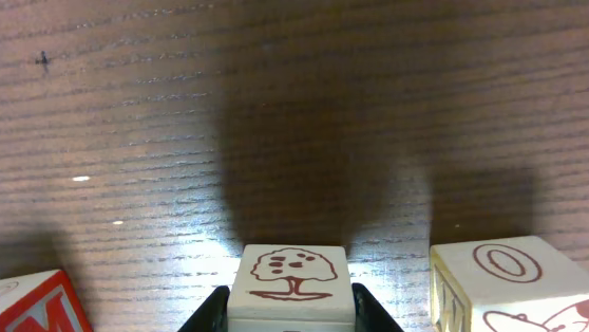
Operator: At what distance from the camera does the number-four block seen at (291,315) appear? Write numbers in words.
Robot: Three inches.
